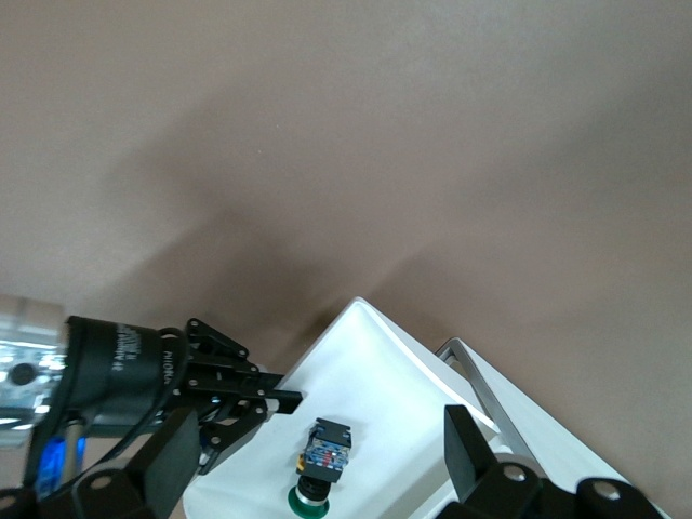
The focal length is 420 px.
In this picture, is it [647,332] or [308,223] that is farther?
[647,332]

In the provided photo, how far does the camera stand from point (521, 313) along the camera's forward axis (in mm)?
440

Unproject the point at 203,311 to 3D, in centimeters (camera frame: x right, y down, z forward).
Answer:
(-15.1, 5.3, 43.6)

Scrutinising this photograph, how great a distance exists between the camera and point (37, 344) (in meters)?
0.225

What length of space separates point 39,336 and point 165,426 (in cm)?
14.5

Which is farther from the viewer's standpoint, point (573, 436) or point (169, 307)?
point (573, 436)

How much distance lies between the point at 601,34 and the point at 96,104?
46.5 centimetres

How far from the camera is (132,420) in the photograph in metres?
0.254

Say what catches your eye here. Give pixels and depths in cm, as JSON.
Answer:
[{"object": "button", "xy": [322, 464], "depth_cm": 35.6}]

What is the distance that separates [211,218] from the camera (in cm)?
41.3

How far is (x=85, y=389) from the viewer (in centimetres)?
23.6

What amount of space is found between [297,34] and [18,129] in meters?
0.278

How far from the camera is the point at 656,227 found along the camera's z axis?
0.417m

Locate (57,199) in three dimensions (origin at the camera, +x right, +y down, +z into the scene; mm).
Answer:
(-286, -61, 408)

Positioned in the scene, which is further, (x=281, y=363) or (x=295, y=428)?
(x=281, y=363)

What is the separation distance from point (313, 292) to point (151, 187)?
0.188 metres

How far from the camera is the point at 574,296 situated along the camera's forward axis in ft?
1.429

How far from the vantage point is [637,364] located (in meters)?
0.457
